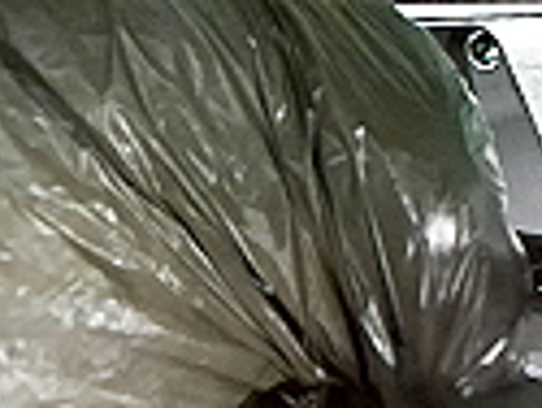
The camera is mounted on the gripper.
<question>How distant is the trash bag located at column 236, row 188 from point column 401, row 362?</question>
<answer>I get 3.1 inches.</answer>
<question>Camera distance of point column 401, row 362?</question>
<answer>Its depth is about 5.1 inches.</answer>
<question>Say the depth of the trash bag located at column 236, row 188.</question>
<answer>5.1 inches.</answer>
